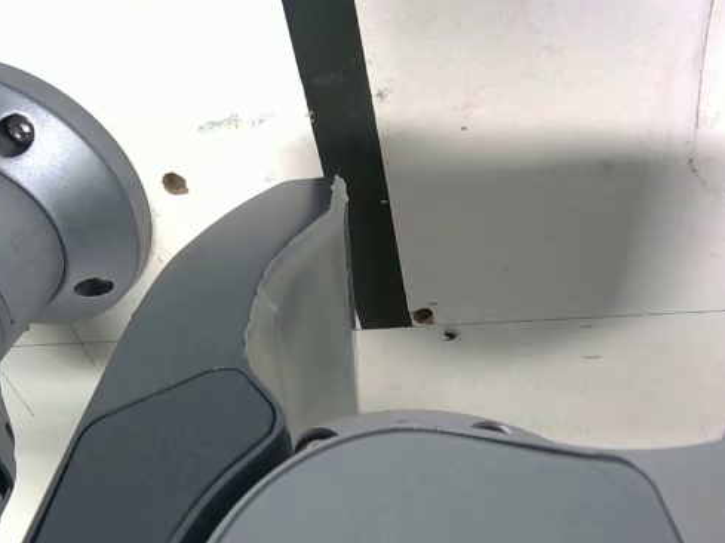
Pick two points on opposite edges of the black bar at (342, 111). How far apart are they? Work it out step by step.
Real size ≈ 2.0 cm
Edges: (310, 117), (373, 106)
Size in the image = √((373 − 310)² + (117 − 106)²) = 64 px
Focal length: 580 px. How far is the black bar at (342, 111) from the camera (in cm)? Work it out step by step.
Depth = focal length × real size / size in the image = 580 × 2.0 / 64 = 18.1 cm
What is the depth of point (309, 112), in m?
0.18
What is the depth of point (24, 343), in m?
0.26
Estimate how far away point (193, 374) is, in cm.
7.8
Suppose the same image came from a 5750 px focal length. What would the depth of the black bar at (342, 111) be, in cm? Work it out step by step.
Depth = focal length × real size / size in the image = 5750 × 2.0 / 64 = 179.7 cm
